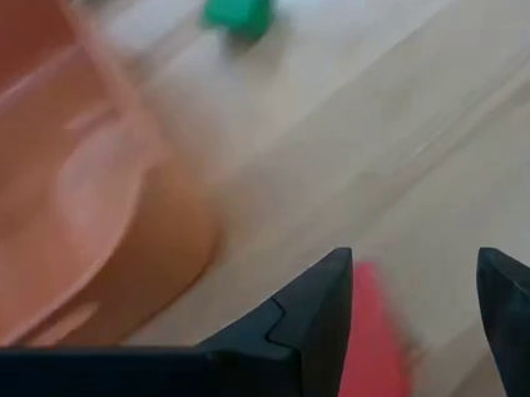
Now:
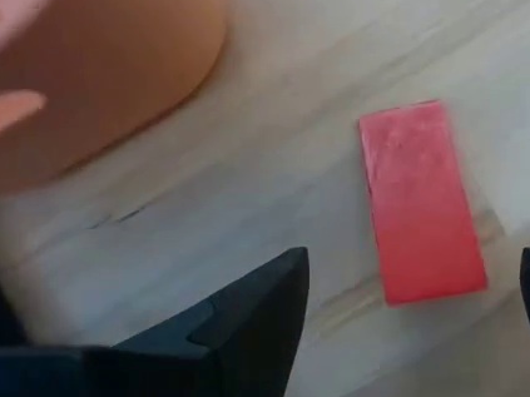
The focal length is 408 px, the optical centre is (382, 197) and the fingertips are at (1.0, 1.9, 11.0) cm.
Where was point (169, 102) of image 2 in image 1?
[179, 288]
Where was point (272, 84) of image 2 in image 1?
[253, 262]
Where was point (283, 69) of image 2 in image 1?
[261, 251]
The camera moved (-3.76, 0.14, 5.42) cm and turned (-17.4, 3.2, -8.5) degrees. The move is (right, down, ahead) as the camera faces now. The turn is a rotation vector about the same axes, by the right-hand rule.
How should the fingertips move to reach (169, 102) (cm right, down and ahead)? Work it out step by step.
In image 1: (179, 288)
Lens distortion: small, but there's too little parallax to triangulate reliably
Depth: about 13.7 cm
Right of the camera = (x - centre x) * depth / focal length = (169 - 382) * 13.7 / 408 = -7.2 cm
Down from the camera = (y - centre y) * depth / focal length = (102 - 197) * 13.7 / 408 = -3.2 cm
From the fingertips = (right, down, depth) - fingertips = (-7.2, -3.2, 13.7) - (1.0, 1.9, 11.0) = (-8.2, -5.1, 2.7) cm
Between the fingers? no
